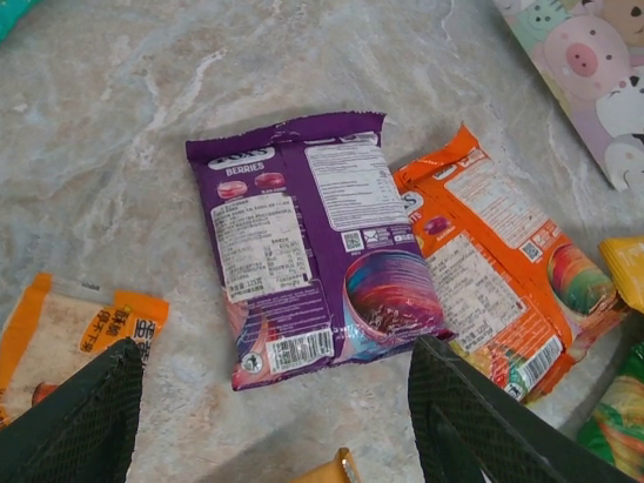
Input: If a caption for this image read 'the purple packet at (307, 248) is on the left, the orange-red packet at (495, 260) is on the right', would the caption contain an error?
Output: No
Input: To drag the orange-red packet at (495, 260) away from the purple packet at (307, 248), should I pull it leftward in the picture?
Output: No
